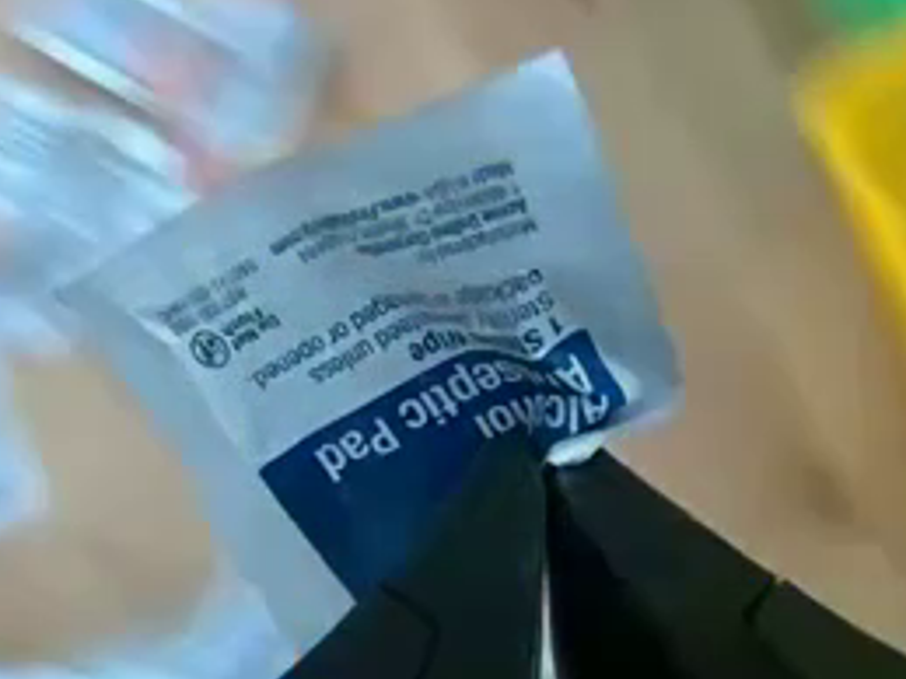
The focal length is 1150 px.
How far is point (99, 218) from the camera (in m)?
0.297
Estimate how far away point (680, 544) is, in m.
0.081
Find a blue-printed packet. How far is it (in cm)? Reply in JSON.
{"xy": [379, 313], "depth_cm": 11.3}
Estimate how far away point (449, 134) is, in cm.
11.3
